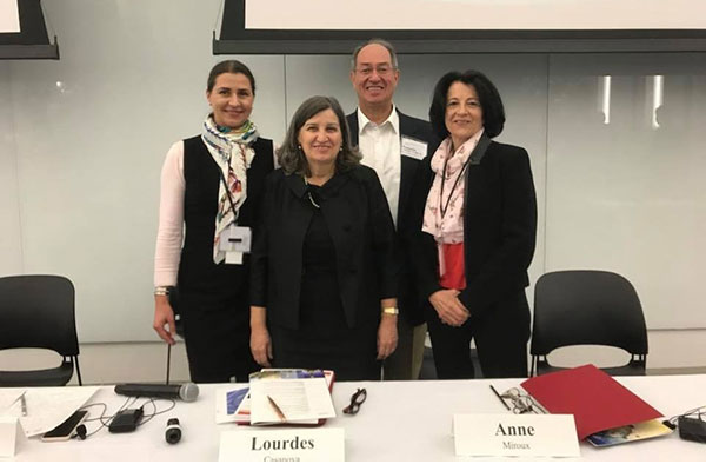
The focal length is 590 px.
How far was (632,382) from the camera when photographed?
160 cm

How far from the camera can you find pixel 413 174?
2.16 metres

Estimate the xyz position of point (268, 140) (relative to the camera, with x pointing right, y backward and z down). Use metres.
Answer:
(-0.30, -2.10, -0.34)

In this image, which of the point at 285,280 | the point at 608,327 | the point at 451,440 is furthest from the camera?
the point at 608,327

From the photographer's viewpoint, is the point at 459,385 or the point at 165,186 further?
the point at 165,186

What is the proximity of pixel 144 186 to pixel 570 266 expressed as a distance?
2.49m

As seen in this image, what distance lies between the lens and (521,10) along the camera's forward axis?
2971 mm

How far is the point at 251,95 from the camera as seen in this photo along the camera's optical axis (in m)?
2.03

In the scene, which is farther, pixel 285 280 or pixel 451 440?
pixel 285 280

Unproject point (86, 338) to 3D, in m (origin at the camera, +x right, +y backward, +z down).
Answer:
(-1.54, -3.40, 0.59)

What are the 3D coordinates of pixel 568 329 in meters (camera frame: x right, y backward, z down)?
(0.86, -2.36, 0.37)

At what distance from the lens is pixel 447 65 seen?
3.27 metres

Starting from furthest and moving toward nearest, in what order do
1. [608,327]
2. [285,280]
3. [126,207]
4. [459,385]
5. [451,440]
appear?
1. [126,207]
2. [608,327]
3. [285,280]
4. [459,385]
5. [451,440]

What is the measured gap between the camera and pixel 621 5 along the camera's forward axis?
298 cm

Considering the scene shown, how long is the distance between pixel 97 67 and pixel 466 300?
2.43 m

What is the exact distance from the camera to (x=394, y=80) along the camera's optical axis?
220cm

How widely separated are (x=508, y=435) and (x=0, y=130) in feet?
10.4

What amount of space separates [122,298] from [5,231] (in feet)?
2.44

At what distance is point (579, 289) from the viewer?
240cm

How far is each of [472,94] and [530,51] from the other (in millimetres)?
1225

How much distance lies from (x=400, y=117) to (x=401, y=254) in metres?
0.55

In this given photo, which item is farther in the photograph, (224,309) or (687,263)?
(687,263)

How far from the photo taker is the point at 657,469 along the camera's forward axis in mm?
1143
